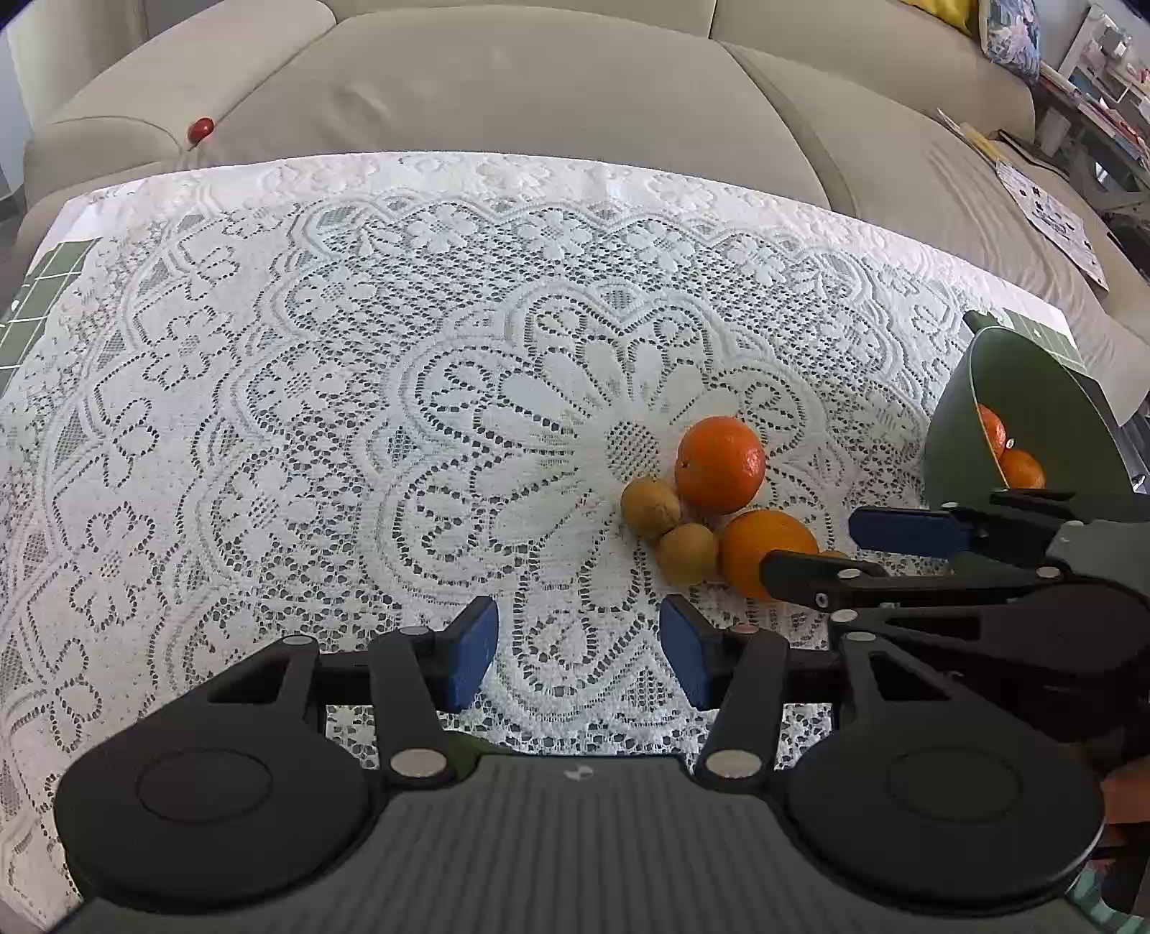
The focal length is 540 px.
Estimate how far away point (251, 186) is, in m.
0.33
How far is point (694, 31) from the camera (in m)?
0.76
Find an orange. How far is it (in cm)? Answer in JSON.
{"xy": [720, 465], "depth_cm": 22.3}
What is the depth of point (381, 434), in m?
0.24
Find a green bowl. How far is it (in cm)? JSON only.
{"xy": [1012, 387], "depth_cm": 28.0}
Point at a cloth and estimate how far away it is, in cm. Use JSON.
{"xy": [341, 400], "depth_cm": 25.0}
